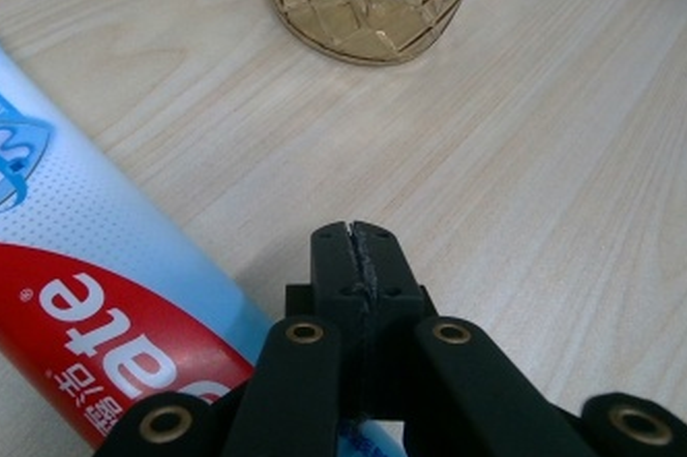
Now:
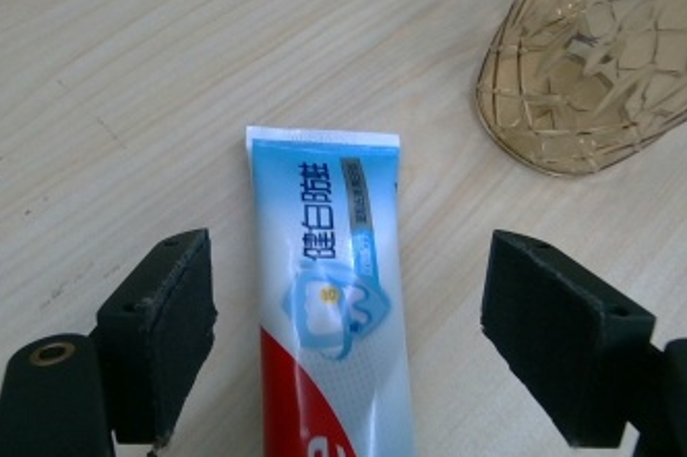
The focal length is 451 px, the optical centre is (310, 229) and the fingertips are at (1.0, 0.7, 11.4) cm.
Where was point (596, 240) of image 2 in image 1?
[396, 129]
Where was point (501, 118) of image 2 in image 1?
out of view
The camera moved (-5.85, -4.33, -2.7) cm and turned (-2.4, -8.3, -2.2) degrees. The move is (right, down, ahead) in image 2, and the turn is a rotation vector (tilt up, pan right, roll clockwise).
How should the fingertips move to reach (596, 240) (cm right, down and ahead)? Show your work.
Same point in image 1: (396, 129)
Lens distortion: small
Corrected for the turn = (396, 129) rotated by (2.4, 8.3, 2.2) degrees = (472, 109)
Disparity in y = 109 - 240 = -131 px
Pixels from centre = 109 - 229 = -120 px
Depth = (focal length * move down - pixels from centre * move ahead) / disparity = (451 * (-4.33) - (-120) * (-2.7)) / (-131) = (-1952.83 - 324) / (-131) = -2276.83 / (-131) = 17.4 cm
Right of the camera = (x - centre x) * depth / focal length = (596 - 310) * 17.4 / 451 = 11.0 cm
Down from the camera = (y - centre y) * depth / focal length = (240 - 229) * 17.4 / 451 = 0.4 cm
From the fingertips = (right, down, depth) - fingertips = (11.0, 0.4, 17.4) - (1.0, 0.7, 11.4) = (10.0, -0.3, 6.0) cm
Between the fingers? no
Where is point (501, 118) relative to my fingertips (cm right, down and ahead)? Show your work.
Same point in image 1: out of view, so can't triangulate
Depth ≈ 17.7 cm
Right of the camera = (x - centre x) * depth / focal length = (501 - 310) * 17.7 / 451 = 7.5 cm
Down from the camera = (y - centre y) * depth / focal length = (118 - 229) * 17.7 / 451 = -4.4 cm
From the fingertips = (right, down, depth) - fingertips = (7.5, -4.4, 17.7) - (1.0, 0.7, 11.4) = (6.5, -5.1, 6.3) cm
Between the fingers? no
